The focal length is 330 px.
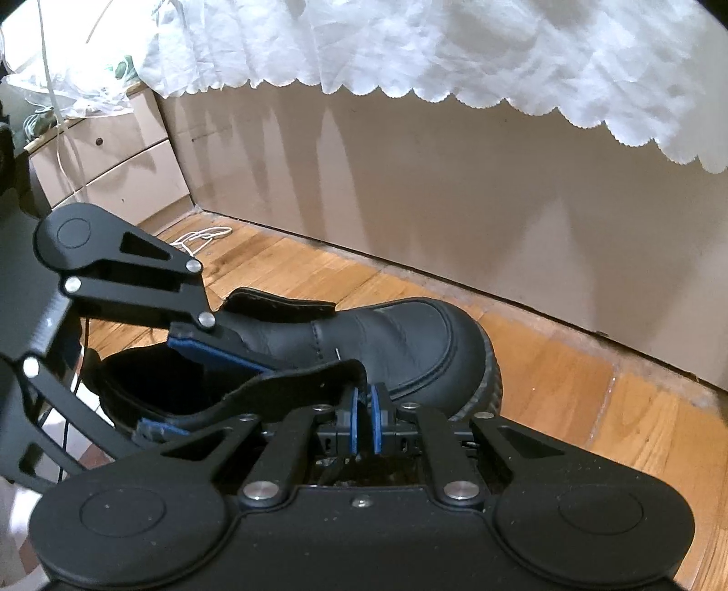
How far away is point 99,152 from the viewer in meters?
0.53

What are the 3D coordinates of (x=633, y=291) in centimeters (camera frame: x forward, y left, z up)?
(20.2, -21.5, 1.9)

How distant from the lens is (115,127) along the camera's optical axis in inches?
21.03

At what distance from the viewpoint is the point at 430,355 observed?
19.4 centimetres

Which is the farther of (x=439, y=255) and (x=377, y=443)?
(x=439, y=255)

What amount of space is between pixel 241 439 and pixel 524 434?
0.07 meters

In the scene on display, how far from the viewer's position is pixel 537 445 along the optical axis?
7.2 cm

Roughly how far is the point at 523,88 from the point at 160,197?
0.81 metres

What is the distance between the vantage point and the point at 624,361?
8.84 inches

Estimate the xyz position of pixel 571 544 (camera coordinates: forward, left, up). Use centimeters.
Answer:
(3.4, -3.1, -3.4)

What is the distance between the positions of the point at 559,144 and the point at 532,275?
121 millimetres

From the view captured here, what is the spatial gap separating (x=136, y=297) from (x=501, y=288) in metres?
0.29

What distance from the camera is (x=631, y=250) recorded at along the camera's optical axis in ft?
0.62

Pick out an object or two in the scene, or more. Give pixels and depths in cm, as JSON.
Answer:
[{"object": "wood floor", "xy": [591, 391], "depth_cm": 21.6}, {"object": "white scalloped bedspread", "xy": [500, 55], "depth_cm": 15.7}, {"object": "tongue", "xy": [282, 309], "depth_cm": 19.2}]

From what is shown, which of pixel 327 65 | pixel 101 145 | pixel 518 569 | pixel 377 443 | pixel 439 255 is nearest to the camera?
pixel 518 569

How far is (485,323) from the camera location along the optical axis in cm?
29.7

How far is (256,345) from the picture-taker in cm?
17.8

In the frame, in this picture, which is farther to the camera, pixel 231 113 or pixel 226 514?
pixel 231 113
